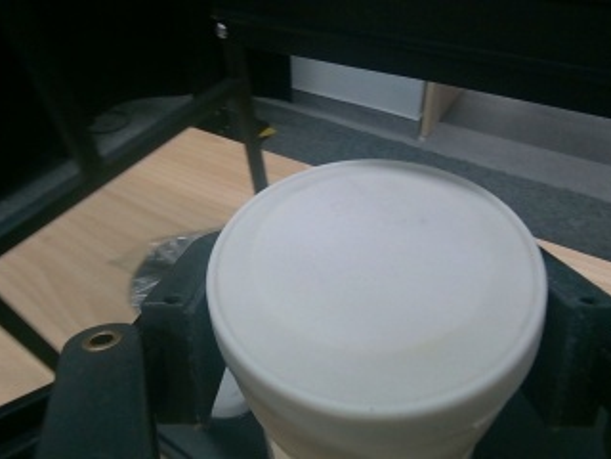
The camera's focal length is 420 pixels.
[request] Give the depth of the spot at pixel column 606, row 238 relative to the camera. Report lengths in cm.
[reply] 120.9 cm
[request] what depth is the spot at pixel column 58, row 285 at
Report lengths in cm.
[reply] 33.5 cm
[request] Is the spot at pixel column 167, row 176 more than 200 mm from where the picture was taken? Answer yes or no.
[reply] Yes
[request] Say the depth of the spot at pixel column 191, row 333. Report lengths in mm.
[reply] 73 mm
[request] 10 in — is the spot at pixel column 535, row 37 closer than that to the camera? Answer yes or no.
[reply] Yes
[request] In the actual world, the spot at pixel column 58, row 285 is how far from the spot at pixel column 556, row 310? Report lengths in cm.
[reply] 35.7 cm
